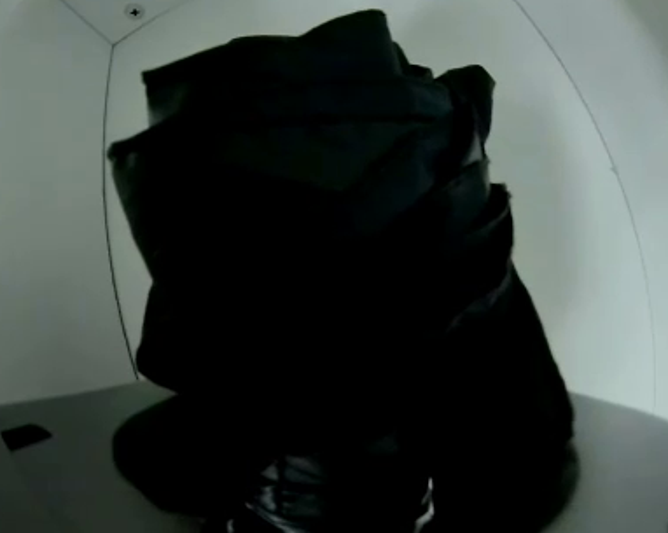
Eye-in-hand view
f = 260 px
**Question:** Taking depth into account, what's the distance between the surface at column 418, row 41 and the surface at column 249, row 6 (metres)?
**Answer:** 0.111m

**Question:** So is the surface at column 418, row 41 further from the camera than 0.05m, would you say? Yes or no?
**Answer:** Yes

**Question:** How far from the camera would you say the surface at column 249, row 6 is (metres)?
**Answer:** 0.117m

